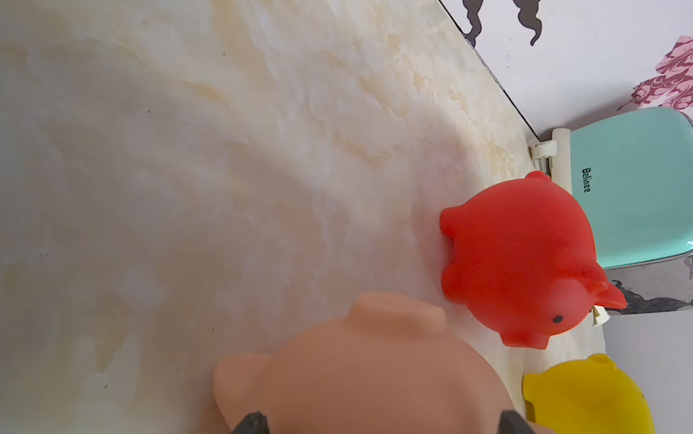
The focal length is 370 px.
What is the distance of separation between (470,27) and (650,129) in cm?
29.7

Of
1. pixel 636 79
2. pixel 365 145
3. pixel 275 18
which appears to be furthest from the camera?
pixel 636 79

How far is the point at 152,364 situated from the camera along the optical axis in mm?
135

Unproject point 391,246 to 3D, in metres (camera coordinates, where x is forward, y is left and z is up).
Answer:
(0.247, -0.032, -0.019)

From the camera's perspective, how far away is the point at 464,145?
1.190ft

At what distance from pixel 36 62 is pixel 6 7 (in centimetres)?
1.6

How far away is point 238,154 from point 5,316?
0.315 feet

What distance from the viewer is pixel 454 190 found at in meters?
0.330

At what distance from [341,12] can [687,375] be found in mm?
839

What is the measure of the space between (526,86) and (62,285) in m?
0.585

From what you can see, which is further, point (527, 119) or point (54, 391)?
point (527, 119)

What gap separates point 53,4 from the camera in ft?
0.447

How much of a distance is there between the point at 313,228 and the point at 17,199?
115 mm

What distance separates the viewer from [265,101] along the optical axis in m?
0.194

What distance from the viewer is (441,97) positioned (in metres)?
0.343

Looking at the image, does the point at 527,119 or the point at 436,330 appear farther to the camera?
the point at 527,119

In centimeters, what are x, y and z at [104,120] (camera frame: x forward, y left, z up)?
(14.0, 8.6, 3.2)

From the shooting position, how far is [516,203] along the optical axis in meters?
0.251

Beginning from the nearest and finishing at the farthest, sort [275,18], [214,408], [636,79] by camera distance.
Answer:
1. [214,408]
2. [275,18]
3. [636,79]

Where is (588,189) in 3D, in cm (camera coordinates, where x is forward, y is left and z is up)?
(50.3, -35.2, 3.7)

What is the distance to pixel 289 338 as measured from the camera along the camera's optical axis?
177 millimetres

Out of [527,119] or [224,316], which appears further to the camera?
[527,119]

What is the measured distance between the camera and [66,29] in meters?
0.138
